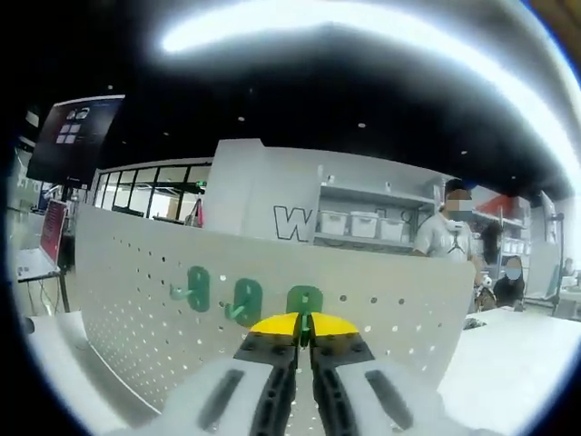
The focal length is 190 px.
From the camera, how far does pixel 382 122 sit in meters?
2.06

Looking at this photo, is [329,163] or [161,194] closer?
[329,163]

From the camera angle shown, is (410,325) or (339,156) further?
(339,156)

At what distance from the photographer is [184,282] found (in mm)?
157

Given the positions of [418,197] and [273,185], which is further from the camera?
[273,185]

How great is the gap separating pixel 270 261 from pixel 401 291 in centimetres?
11.4

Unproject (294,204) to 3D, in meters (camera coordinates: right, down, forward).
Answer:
(-0.088, -0.251, 2.675)

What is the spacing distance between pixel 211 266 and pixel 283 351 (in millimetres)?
119

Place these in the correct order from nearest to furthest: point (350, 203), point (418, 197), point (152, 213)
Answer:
point (418, 197) < point (350, 203) < point (152, 213)

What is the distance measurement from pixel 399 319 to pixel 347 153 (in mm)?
2906

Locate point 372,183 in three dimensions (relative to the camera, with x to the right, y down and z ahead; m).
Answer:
(1.040, -0.565, 2.617)

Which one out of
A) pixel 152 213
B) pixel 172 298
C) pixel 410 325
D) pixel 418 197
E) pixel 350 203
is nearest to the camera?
pixel 410 325

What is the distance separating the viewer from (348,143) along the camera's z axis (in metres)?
2.59

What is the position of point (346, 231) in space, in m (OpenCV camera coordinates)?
(0.495, 0.091, 2.057)

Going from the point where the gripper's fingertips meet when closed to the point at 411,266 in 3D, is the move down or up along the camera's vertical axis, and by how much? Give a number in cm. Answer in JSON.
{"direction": "up", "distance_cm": 1.8}

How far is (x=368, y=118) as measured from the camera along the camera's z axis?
6.805 feet

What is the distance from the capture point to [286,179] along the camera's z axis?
8.996 feet

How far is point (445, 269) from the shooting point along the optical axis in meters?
0.14

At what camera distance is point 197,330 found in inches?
5.93

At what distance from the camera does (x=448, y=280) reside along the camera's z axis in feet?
0.44

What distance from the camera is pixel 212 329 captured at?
149 millimetres

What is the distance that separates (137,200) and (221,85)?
3818 millimetres

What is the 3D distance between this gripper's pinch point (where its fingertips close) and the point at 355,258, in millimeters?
46

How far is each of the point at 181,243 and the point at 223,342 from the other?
0.10m

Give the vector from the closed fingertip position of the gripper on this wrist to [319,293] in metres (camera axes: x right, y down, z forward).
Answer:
(0.003, 0.001, 0.018)

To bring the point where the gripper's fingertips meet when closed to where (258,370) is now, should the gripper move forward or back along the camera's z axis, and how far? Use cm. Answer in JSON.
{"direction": "back", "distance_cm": 7.8}

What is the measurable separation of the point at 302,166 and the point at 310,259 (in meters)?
2.75
